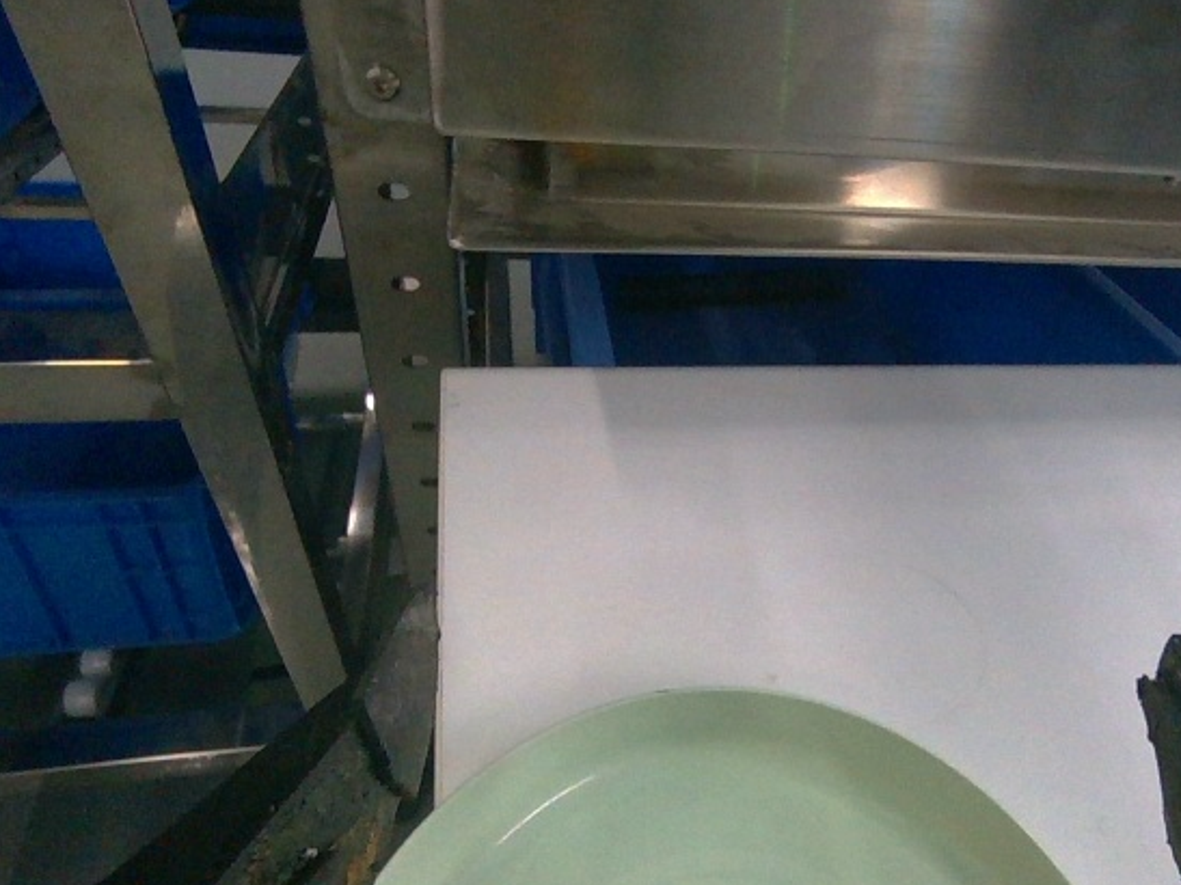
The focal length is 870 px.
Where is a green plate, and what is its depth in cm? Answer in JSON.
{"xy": [700, 834], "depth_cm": 22.3}
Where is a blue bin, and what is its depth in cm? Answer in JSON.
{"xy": [115, 551], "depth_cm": 65.1}
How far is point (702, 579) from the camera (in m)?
0.288
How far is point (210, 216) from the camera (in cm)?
35.1
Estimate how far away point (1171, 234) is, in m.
0.336
